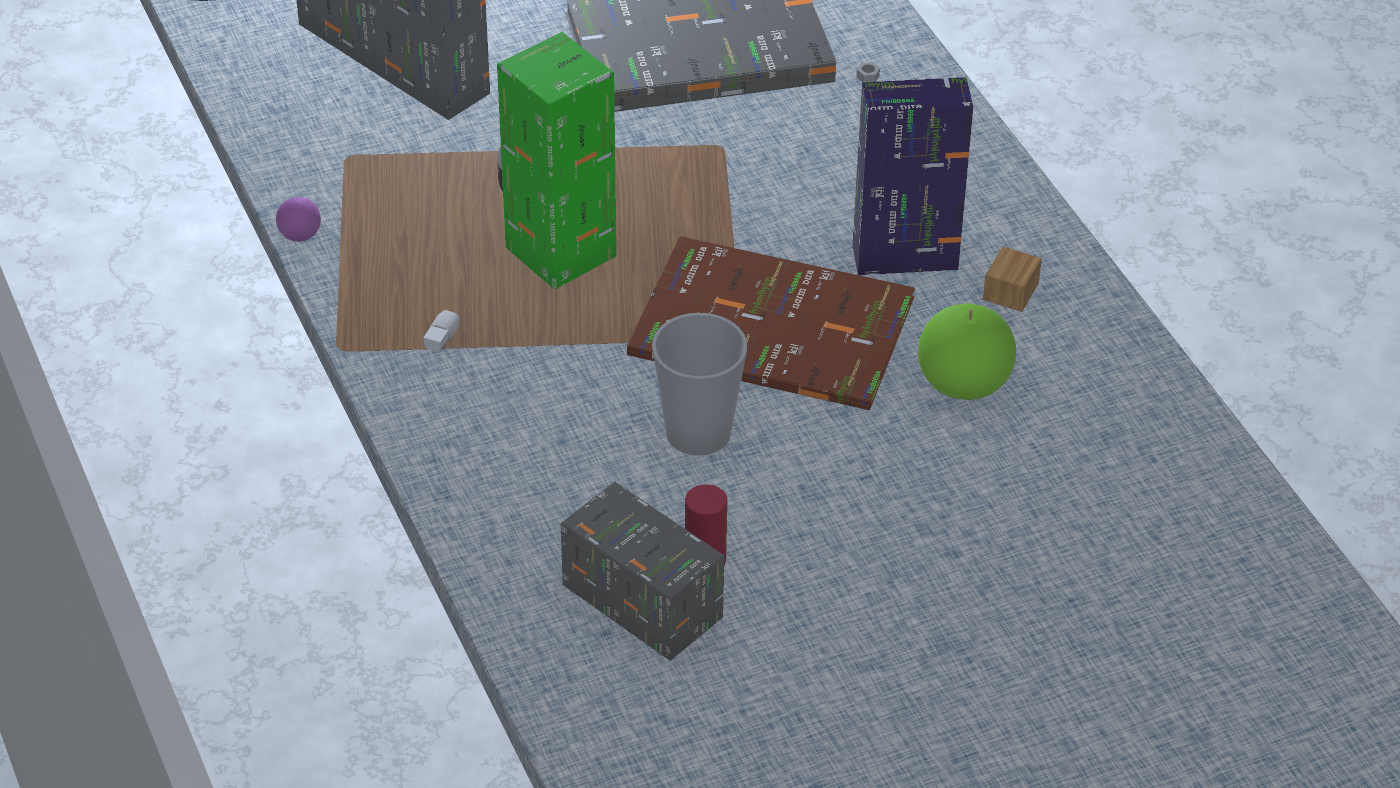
Prompt: Please report the distance between the lens and the nut located at (x=868, y=72). (in meters) Roughly is fine.
Response: around 2.9 m

Prompt: How far into the scene is the block located at (x=1012, y=279), counting from the camera? (in meters) Roughly is fine.
Response: around 2.7 m

Prompt: Could you work out the distance between the box located at (x=911, y=175) and the spot at (x=723, y=27)? (in meters) Roughly is fine.
Response: around 0.4 m

